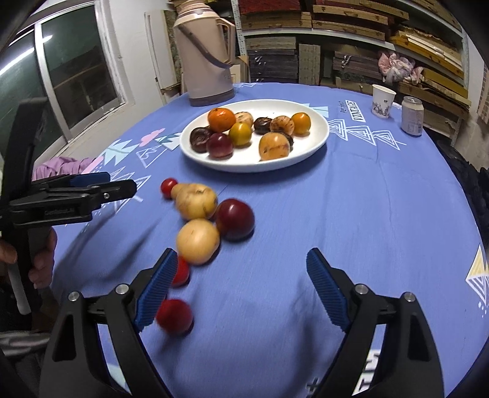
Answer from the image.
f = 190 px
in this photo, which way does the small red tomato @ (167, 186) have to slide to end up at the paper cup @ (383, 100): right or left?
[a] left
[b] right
[b] right

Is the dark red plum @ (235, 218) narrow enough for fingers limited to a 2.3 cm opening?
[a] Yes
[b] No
[b] No

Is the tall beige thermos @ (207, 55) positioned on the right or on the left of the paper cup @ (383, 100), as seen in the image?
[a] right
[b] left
[b] left

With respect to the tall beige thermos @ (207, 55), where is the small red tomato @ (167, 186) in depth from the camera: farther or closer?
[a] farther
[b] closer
[b] closer

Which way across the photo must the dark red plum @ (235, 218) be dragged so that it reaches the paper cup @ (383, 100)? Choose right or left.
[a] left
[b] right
[b] right

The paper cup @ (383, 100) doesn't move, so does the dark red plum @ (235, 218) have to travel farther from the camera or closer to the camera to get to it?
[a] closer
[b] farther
[b] farther

